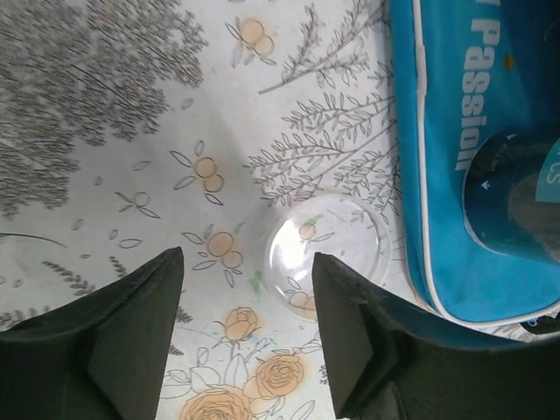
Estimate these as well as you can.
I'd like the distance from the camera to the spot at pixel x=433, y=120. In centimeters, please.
approx. 17.7 cm

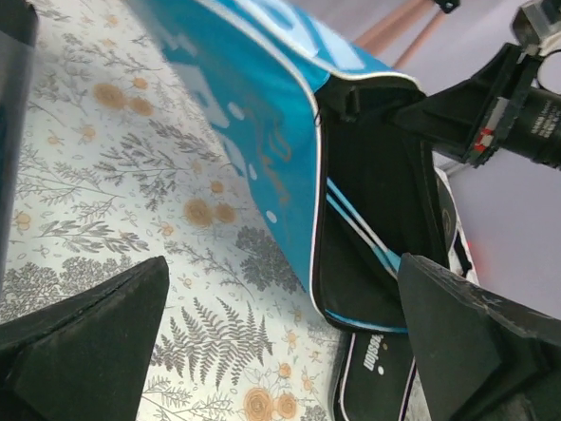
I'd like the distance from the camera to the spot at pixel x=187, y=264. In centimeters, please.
approx. 47.6 cm

